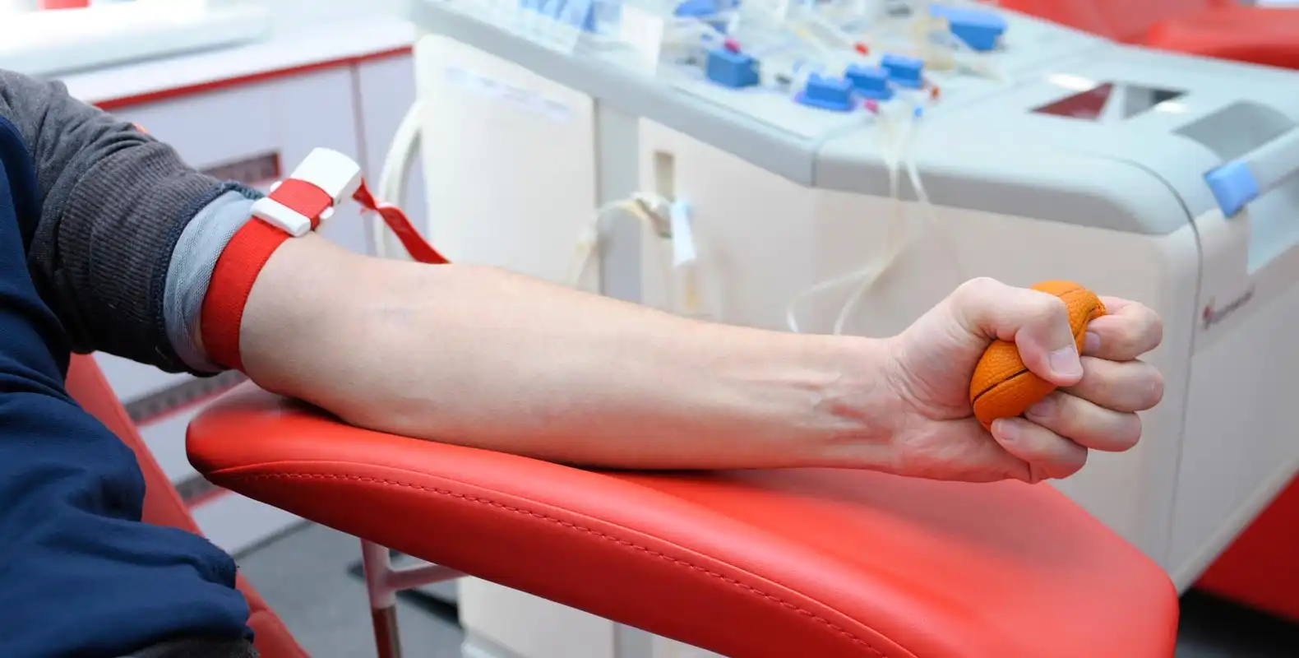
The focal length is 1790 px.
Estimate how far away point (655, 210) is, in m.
0.994
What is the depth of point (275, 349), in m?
0.755
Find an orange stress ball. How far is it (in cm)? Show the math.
Location: (1011, 372)
Opposite edges: (976, 416), (1088, 290)
Span in the image = √((1088 - 976)² + (416 - 290)²) = 169 px
Physical span ≈ 6.5 cm
Depth = focal length × physical span / span in the image = 1790 × 6.5 / 169 = 68.8 cm
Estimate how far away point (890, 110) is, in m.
0.926
